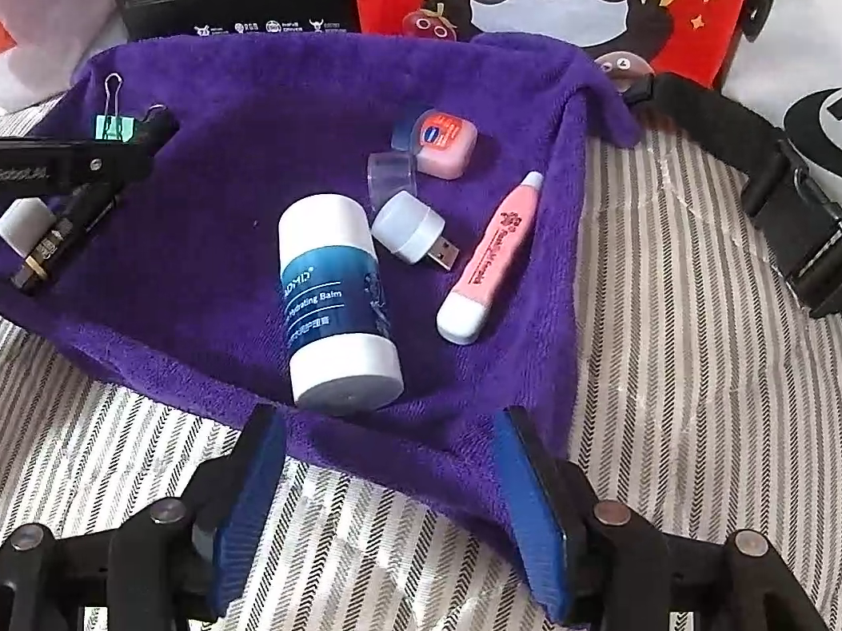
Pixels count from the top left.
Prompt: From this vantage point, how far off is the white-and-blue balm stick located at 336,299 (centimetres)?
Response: 15.6

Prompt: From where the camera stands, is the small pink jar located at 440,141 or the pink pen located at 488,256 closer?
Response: pink pen

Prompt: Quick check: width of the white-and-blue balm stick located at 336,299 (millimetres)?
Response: 34

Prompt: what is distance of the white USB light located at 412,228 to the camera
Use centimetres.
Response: 18.6

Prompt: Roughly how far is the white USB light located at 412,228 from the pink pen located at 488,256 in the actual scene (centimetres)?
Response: 3.1

